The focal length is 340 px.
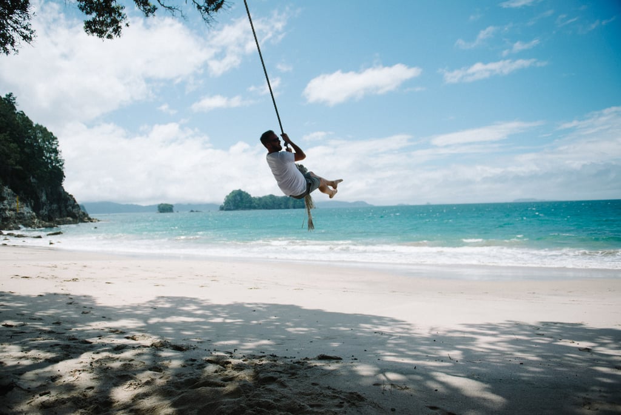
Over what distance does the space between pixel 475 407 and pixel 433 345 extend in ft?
5.18

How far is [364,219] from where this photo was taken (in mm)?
52281

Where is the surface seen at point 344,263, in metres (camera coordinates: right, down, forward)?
(1.31, 2.12, 13.16)

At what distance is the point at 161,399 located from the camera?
2303mm

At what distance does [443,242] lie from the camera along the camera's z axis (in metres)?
19.2

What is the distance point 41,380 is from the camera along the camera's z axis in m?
2.48

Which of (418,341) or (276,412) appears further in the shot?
(418,341)

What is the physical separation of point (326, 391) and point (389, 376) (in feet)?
1.98

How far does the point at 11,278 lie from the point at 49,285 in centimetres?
112

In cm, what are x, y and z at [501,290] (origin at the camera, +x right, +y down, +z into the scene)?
(441, 191, 793)

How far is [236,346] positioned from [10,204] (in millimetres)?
42495

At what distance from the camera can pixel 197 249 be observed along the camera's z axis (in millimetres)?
18719

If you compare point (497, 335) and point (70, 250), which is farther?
point (70, 250)

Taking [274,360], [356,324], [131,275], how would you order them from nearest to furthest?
[274,360] → [356,324] → [131,275]

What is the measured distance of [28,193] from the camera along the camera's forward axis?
4353 cm

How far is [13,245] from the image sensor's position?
1812 cm

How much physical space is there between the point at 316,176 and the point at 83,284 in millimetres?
5390

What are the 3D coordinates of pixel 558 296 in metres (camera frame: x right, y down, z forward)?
(5.18, 1.86, 7.20)

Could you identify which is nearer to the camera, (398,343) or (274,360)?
(274,360)

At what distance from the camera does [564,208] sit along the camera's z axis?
204ft

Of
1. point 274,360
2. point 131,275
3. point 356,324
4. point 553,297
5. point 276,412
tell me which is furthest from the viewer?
point 131,275

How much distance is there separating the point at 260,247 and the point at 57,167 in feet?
156

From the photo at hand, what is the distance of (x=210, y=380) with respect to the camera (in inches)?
101
